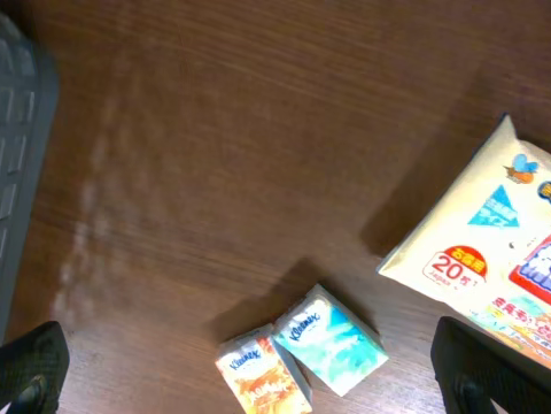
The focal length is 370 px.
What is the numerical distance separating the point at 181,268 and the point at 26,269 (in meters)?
0.146

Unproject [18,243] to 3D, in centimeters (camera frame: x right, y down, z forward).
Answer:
(-21.8, 3.1, 30.2)

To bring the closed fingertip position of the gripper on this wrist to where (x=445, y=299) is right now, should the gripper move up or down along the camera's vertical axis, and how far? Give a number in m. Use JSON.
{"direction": "down", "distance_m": 0.034}

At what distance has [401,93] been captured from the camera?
0.895 feet

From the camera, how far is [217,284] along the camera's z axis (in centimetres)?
31.2

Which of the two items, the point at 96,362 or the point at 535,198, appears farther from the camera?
the point at 96,362

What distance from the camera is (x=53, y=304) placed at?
32.7cm

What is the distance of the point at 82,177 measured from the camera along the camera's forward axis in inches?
11.84

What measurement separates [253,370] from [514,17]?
12.41 inches

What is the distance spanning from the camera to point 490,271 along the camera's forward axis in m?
0.267

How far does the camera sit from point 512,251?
261mm

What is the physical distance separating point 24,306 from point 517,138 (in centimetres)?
41.9

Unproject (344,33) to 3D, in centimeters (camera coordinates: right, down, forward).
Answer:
(4.9, -12.3, 26.7)

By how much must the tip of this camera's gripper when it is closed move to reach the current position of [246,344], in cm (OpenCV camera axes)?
(-1.7, 7.5, 20.0)

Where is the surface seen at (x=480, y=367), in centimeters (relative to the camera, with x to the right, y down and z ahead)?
(4.2, 3.3, 7.9)

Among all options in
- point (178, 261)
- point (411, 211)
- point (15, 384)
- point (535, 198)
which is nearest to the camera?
point (15, 384)

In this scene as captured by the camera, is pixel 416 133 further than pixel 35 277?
No

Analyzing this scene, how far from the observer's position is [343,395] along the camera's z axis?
1.066ft

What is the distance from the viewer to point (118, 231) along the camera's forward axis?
308 mm

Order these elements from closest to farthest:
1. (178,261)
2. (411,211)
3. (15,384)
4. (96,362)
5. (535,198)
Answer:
1. (15,384)
2. (535,198)
3. (411,211)
4. (178,261)
5. (96,362)

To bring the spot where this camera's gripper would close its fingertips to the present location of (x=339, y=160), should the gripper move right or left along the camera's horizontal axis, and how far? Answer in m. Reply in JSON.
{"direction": "right", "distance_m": 0.054}

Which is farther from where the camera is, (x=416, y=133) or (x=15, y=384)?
(x=416, y=133)

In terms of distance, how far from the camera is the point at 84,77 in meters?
0.284

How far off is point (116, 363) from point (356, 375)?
0.215 m

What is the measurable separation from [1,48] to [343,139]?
23.0 cm

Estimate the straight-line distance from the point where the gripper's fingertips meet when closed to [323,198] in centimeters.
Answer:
20.5

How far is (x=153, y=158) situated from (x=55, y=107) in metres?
0.090
